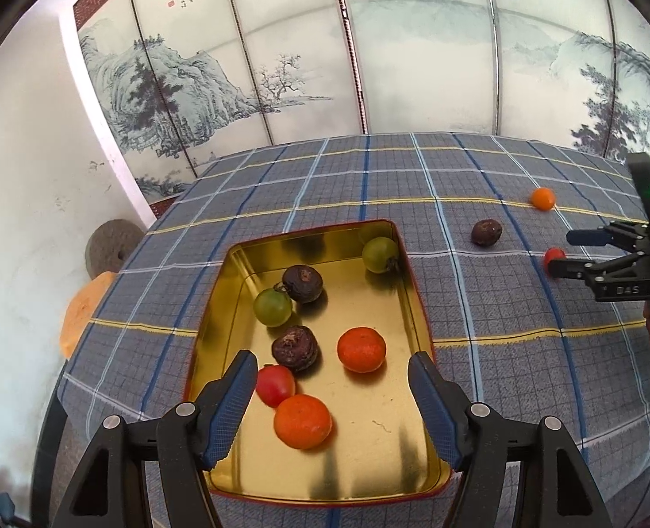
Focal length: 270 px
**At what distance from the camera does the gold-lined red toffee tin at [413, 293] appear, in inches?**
8.1 inches

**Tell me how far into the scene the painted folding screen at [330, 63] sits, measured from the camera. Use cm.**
75.8 centimeters

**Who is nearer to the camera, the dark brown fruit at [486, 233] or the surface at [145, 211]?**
The dark brown fruit at [486, 233]

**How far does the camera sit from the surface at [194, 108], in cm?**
105.2 centimeters

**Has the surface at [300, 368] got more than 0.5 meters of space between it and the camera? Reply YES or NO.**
NO

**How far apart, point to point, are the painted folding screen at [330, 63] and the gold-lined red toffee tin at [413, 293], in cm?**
91.4 centimeters

